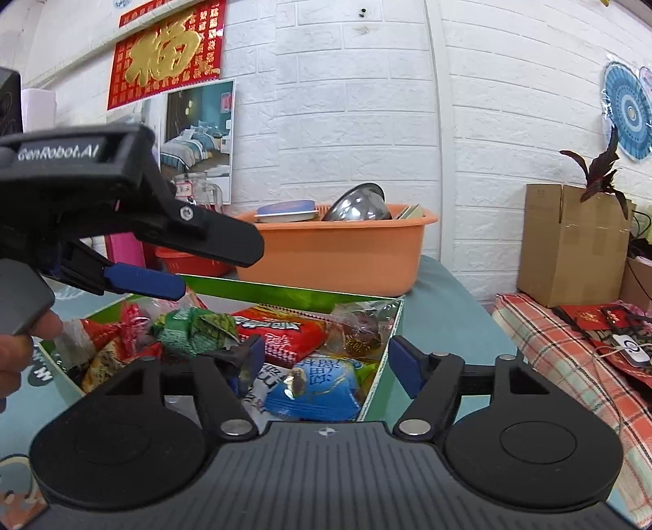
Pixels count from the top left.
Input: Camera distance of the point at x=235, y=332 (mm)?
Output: Depth: 192 millimeters.
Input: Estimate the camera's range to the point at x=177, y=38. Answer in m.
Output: Somewhere near 0.522 meters.
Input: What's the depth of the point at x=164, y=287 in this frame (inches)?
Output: The camera is 6.7 inches from the point at x=164, y=287.
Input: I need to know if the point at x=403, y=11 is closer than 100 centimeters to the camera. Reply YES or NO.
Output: YES
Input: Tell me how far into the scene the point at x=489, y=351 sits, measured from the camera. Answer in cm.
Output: Looks like 27.5 centimeters.
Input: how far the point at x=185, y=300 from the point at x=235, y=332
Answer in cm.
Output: Straight line: 7.5 centimeters.
